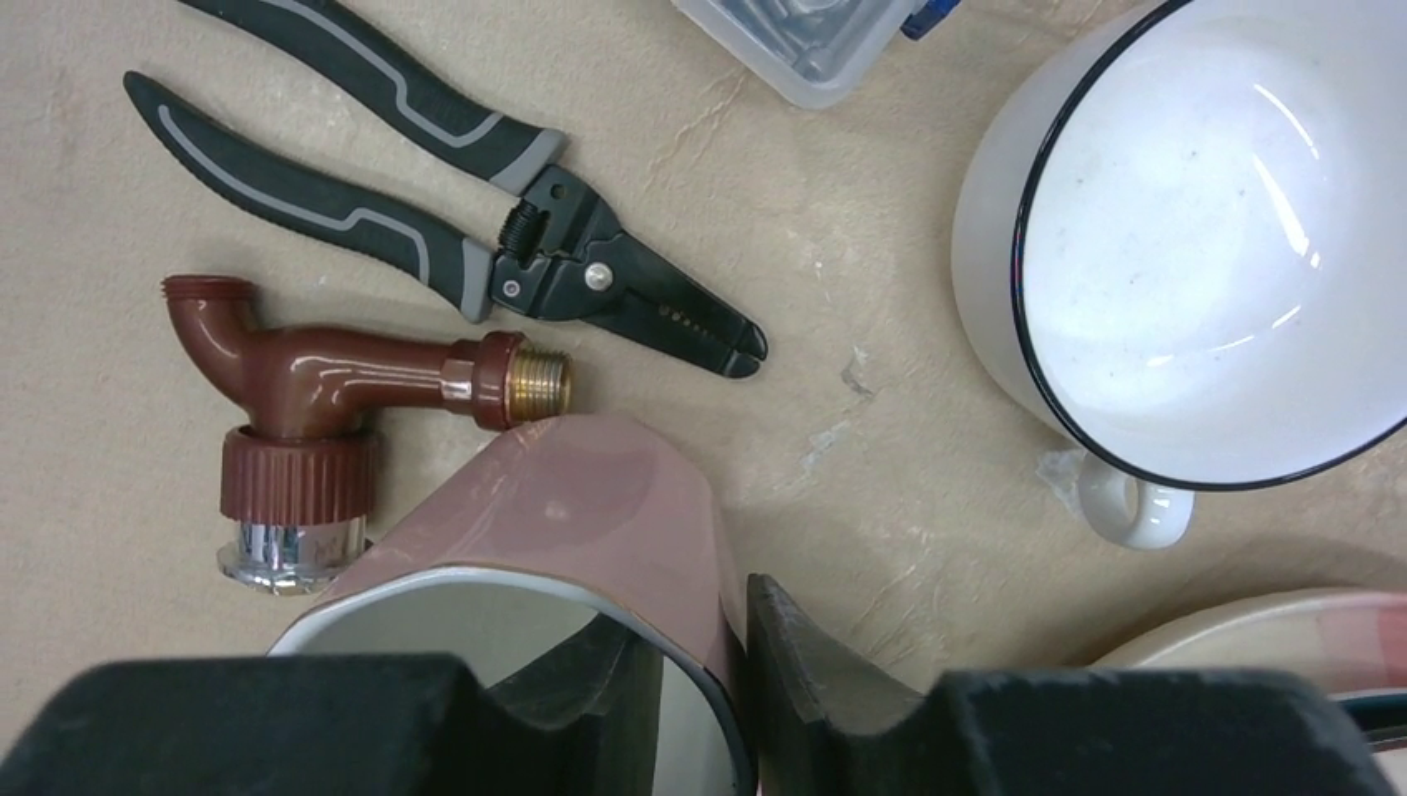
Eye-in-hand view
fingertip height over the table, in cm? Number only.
7.3
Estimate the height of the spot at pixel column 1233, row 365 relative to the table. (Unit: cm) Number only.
1.7
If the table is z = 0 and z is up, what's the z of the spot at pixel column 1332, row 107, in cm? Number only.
2.7
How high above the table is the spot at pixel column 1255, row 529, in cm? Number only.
0.0
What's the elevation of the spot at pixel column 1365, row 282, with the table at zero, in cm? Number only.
3.3
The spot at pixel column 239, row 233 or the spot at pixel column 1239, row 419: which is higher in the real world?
spot at pixel column 1239, row 419
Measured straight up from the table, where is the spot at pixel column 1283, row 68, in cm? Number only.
2.2
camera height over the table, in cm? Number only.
20.3
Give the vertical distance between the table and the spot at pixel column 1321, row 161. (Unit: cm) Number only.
2.0
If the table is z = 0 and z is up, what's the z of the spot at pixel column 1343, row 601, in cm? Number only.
3.1
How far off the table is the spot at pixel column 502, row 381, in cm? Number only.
2.4
